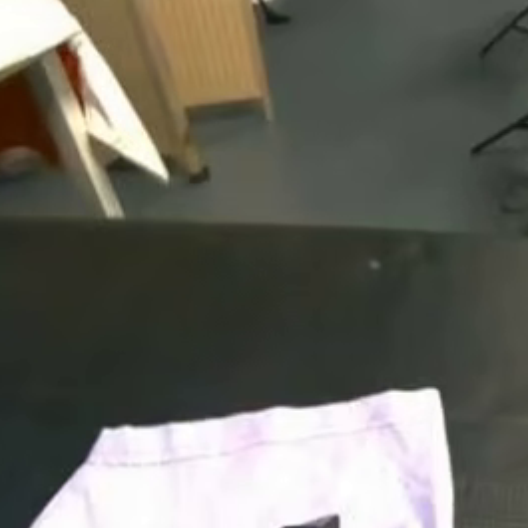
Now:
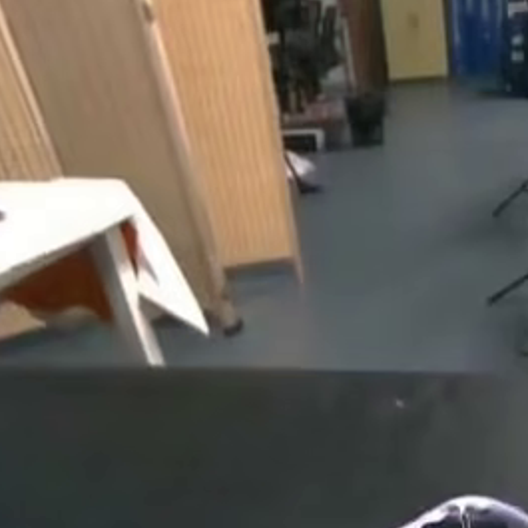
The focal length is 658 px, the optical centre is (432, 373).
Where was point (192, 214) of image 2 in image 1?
[145, 43]
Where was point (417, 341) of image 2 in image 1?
[395, 194]
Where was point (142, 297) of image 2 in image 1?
[91, 138]
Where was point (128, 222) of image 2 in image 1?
[67, 46]
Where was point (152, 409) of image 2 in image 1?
[93, 267]
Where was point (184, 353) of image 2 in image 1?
[143, 203]
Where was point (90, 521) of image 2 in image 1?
[26, 392]
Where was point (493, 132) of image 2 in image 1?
out of view
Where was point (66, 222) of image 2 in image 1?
out of view
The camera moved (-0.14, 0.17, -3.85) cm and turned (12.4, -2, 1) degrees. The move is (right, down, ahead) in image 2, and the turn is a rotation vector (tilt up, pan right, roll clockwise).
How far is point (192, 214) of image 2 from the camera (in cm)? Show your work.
Match in image 1: (145, 43)
Lens distortion: small
Corrected for the turn = (145, 43) rotated by (-12.4, 2, -1) degrees = (189, 214)
Parallax in x = 189 − 192 = -3 px, too small to triangulate
Estimated depth ≈ 208.7 cm
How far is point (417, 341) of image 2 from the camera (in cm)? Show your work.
Match in image 1: (395, 194)
Lens distortion: small
Corrected for the turn = (395, 194) rotated by (-12.4, 2, -1) degrees = (417, 341)
Parallax in x = 417 − 417 = 0 px, too small to triangulate
Estimated depth ≈ 215.6 cm
